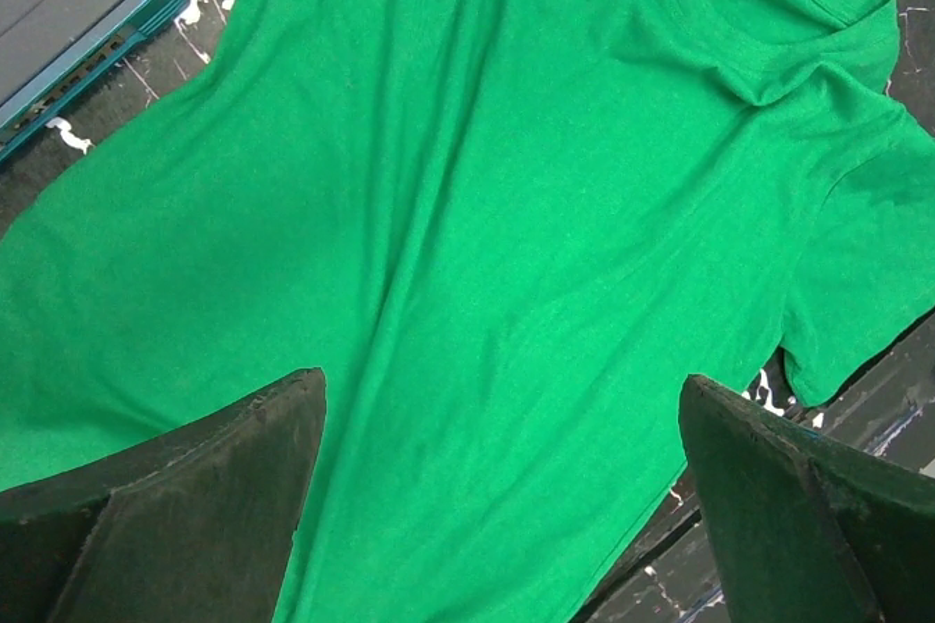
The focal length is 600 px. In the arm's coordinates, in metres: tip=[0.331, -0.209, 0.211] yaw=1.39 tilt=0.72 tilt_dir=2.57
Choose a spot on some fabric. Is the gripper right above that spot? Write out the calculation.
Fabric: at (505, 193)
Spot straight below the gripper: (396, 274)
Offset right in the picture ≈ 0.062 m
Offset up in the picture ≈ 0.040 m
Picture right, in the arm's axes = (cos(yaw), sin(yaw)) = (cos(1.39), sin(1.39)) = (0.180, 0.984)
Picture up, in the arm's axes = (-sin(yaw), cos(yaw)) = (-0.984, 0.180)
Move = offset right × picture right + offset up × picture up = 0.062 × (0.180, 0.984) + 0.040 × (-0.984, 0.180) = (-0.028, 0.068) m
New position = tip + move = (0.331, -0.209) + (-0.028, 0.068) = (0.303, -0.141) m
Distance to move = √((-0.028)² + 0.068²) = 0.074 m
Lined up (within 0.02 m)? 0.074 ≥ 0.02, so no
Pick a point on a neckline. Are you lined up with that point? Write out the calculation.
Neckline: at (860, 7)
Spot straight below the gripper: (396, 274)
Offset right in the picture ≈ 0.292 m
Offset up in the picture ≈ 0.153 m
Picture right, in the arm's axes = (cos(yaw), sin(yaw)) = (cos(1.39), sin(1.39)) = (0.180, 0.984)
Picture up, in the arm's axes = (-sin(yaw), cos(yaw)) = (-0.984, 0.180)
Move = offset right × picture right + offset up × picture up = 0.292 × (0.180, 0.984) + 0.153 × (-0.984, 0.180) = (-0.098, 0.315) m
New position = tip + move = (0.331, -0.209) + (-0.098, 0.315) = (0.233, 0.106) m
Distance to move = √((-0.098)² + 0.315²) = 0.330 m
Lined up (within 0.02 m)? 0.330 ≥ 0.02, so no
